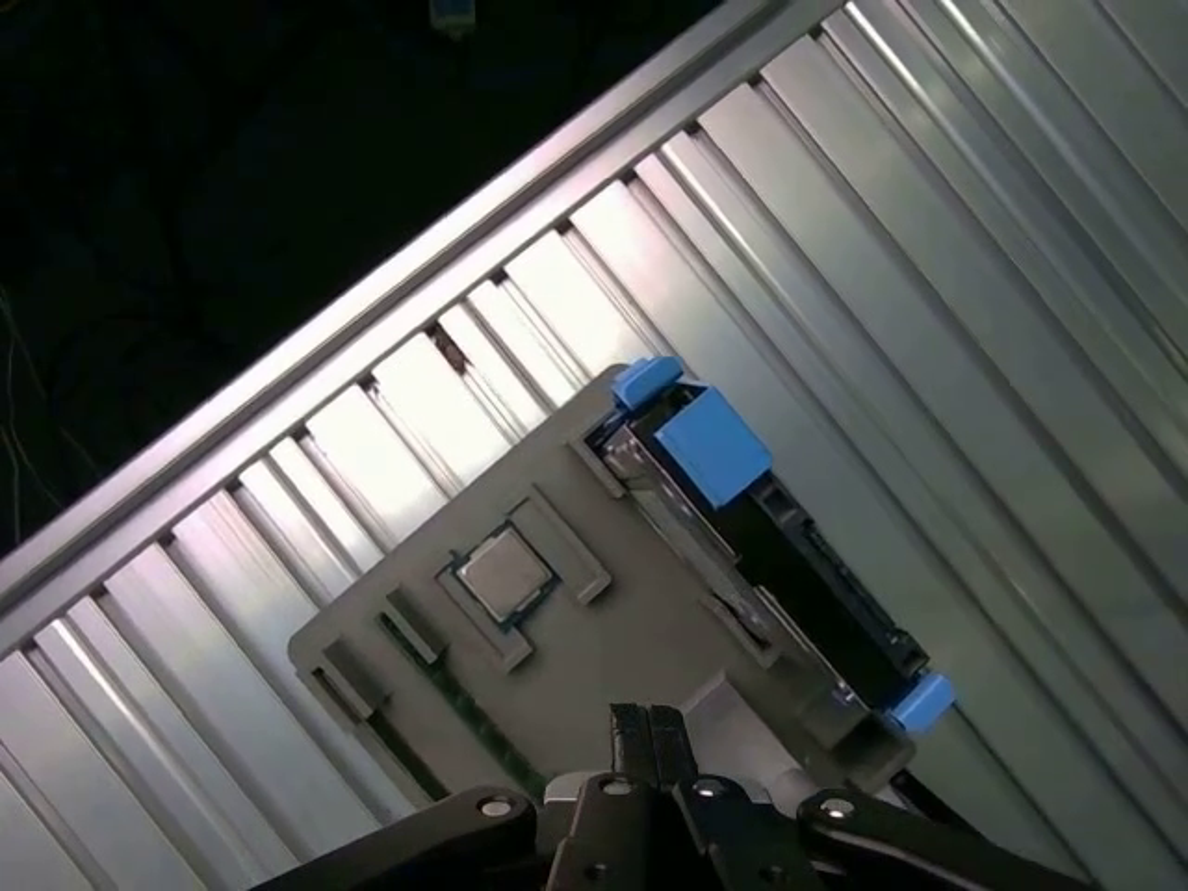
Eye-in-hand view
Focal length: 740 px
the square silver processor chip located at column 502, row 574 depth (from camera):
13 inches
